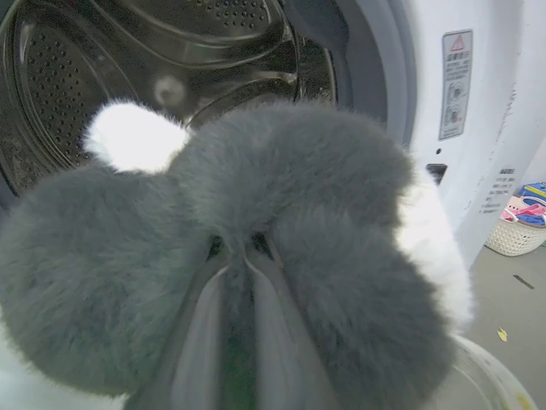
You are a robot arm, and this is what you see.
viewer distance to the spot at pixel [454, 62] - 22 centimeters
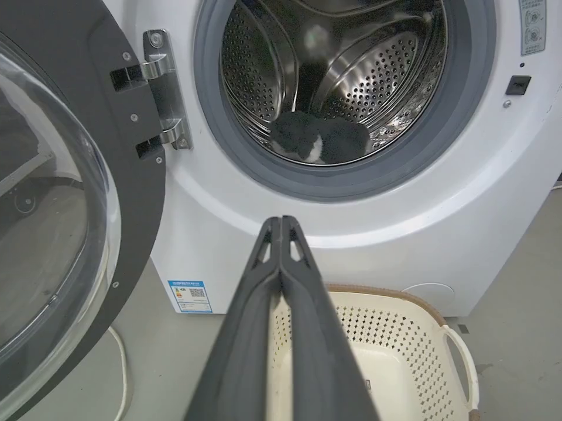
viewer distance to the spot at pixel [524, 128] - 36 centimeters
